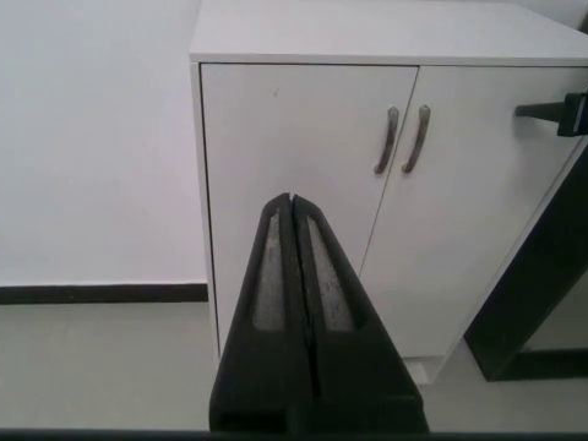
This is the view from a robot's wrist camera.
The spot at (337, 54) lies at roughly 16.0 inches from the camera.
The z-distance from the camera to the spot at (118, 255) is 36.1 inches.
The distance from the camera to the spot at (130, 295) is 39.3 inches.
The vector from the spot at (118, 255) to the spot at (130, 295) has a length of 5.5 inches.
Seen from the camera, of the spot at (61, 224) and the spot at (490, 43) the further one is the spot at (61, 224).
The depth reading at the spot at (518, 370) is 38.3 inches.
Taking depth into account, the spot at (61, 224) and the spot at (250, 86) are 25.5 inches apart.
